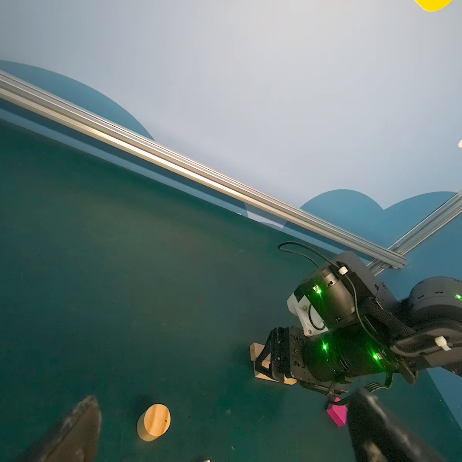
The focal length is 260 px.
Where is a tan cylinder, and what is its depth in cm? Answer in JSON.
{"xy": [155, 419], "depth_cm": 28.2}
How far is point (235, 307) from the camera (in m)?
0.475
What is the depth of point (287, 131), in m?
0.564
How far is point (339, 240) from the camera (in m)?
0.766
